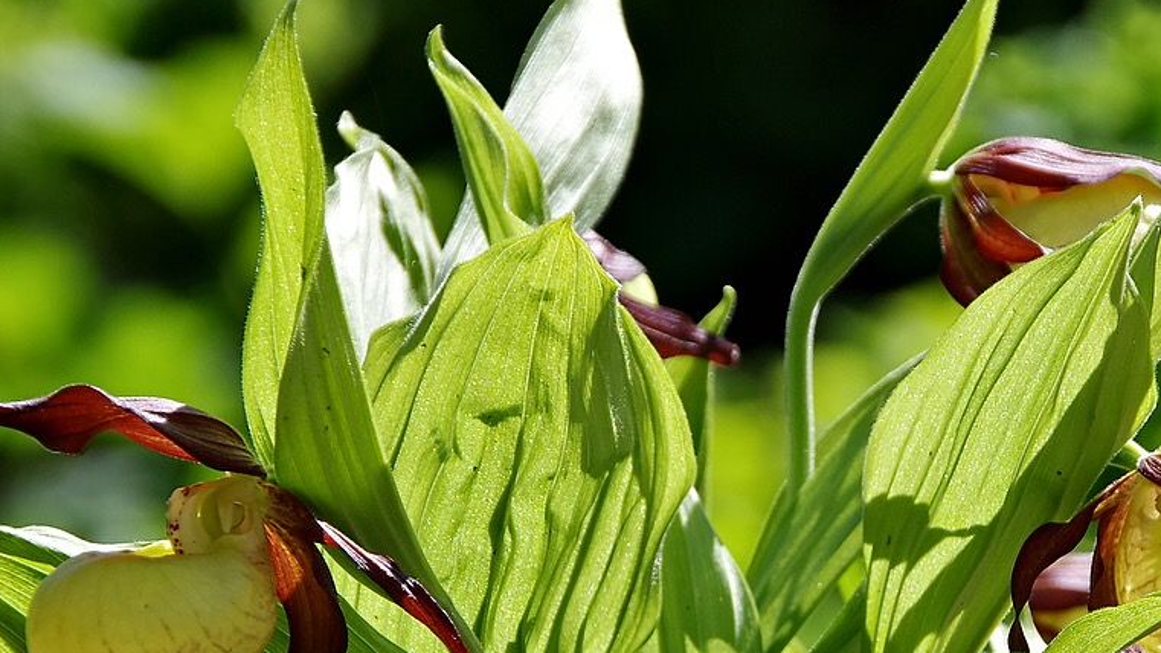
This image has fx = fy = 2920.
**Question:** Pick the nearer of the green leaf @ (310,325) and the surface at (379,185).
**Answer:** the green leaf @ (310,325)

**Question:** Where along the depth axis is the dark red petal @ (118,417), counting from the camera?
**Answer:** 42.4 cm

**Question:** what depth is the surface at (1062,279) at
**Answer:** 44.9 cm

**Question:** Tell me how far into the scene the surface at (1059,283) sits, measured from the camera.
**Answer:** 44.9 cm

**Question:** Find the distance between the surface at (333,412) and the camera.
**Answer:** 41.6 cm

